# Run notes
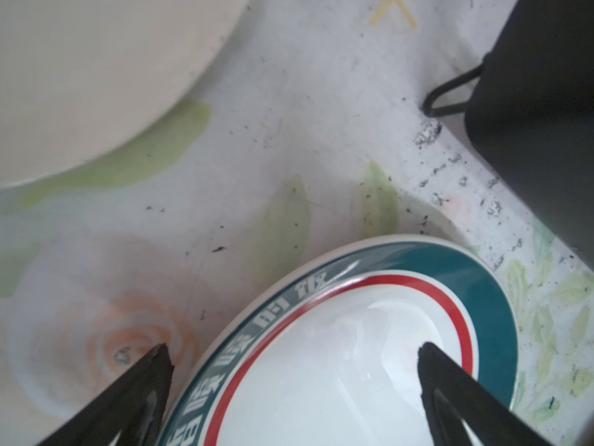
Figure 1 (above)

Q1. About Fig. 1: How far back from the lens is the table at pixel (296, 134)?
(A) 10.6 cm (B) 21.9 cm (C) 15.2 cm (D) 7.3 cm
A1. A

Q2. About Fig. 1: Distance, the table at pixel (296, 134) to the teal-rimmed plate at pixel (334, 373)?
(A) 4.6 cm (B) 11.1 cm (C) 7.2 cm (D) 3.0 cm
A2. B

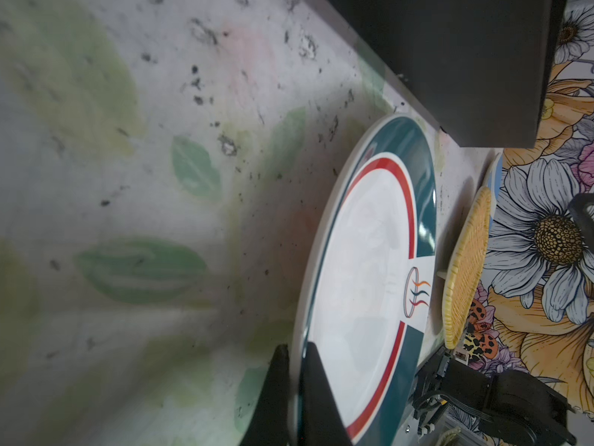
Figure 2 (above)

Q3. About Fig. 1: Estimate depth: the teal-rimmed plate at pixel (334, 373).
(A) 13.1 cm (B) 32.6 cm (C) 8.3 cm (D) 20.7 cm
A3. A

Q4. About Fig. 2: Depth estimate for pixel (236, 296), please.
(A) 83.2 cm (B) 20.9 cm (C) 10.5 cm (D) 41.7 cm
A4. C

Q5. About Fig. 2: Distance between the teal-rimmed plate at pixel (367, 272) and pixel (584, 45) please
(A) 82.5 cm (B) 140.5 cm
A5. A

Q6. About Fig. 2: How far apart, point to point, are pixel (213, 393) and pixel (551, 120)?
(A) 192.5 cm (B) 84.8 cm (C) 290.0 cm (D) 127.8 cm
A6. B

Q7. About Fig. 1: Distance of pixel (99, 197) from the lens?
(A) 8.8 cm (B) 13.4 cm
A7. A

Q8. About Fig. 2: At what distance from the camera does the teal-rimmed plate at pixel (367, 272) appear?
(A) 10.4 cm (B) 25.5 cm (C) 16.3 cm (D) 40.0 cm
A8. C

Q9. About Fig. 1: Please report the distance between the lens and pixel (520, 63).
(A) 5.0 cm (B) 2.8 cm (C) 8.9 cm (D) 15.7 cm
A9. C

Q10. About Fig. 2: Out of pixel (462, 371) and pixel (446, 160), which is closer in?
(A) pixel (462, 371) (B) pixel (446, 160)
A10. B

